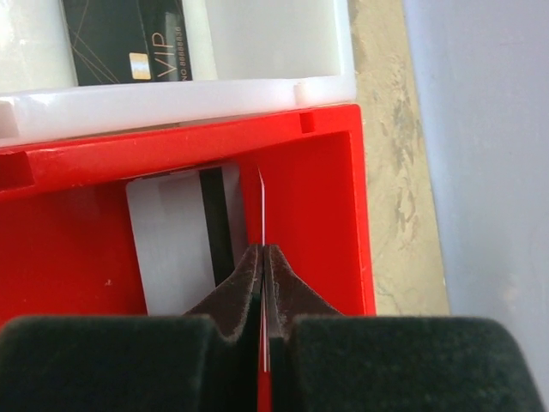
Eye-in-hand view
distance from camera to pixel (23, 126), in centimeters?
7.4 centimeters

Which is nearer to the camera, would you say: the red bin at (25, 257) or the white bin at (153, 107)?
the white bin

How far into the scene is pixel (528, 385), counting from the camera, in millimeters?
31 millimeters

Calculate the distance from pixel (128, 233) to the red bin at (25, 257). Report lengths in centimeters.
4.0 centimeters

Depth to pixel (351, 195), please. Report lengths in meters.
0.157 meters

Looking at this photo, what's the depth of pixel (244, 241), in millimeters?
203 millimeters

